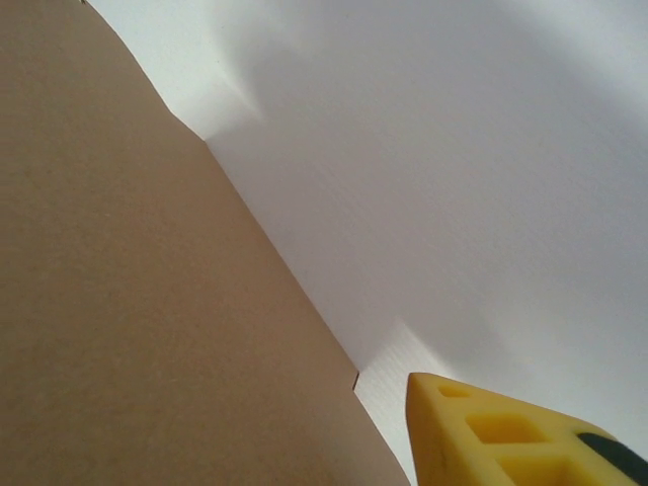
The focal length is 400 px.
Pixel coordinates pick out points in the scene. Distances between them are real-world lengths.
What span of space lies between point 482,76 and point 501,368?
0.453 feet

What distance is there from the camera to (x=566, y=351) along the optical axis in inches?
6.79

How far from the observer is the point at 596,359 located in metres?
0.170

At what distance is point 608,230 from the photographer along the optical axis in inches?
6.82

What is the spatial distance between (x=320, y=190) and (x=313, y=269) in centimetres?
4.0

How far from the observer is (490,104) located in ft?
0.619

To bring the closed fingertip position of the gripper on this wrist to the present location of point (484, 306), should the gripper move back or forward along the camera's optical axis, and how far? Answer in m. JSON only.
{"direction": "forward", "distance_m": 0.088}

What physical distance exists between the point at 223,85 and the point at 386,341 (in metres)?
0.163

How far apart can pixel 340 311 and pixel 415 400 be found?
0.365ft

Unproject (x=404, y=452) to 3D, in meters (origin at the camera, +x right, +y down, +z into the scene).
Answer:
(0.036, 0.098, 0.183)

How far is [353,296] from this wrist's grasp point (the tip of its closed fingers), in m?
0.102

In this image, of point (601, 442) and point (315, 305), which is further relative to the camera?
point (315, 305)

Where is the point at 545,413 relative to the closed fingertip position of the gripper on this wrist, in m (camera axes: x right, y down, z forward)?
(0.039, -0.005, -0.023)

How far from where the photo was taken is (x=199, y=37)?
0.226 m

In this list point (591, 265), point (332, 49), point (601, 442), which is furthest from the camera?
point (332, 49)

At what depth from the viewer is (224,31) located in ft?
0.730

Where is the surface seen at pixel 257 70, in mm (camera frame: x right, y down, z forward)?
(-38, -95, 216)

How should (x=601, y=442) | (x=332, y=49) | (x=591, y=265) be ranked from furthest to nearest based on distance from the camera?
1. (x=332, y=49)
2. (x=591, y=265)
3. (x=601, y=442)

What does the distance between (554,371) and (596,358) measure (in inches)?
0.71

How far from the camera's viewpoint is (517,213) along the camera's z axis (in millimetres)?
182

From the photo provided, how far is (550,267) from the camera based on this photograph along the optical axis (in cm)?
17.7

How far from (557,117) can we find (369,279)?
0.116 m

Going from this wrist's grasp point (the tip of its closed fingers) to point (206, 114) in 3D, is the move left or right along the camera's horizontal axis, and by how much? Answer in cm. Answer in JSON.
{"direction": "left", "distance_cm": 6.8}

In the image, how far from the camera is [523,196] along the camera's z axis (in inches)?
7.16

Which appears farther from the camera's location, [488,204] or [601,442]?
[488,204]

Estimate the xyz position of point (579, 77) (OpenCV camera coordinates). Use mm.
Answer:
(117, -77, 181)

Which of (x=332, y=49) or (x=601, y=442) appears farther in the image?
(x=332, y=49)
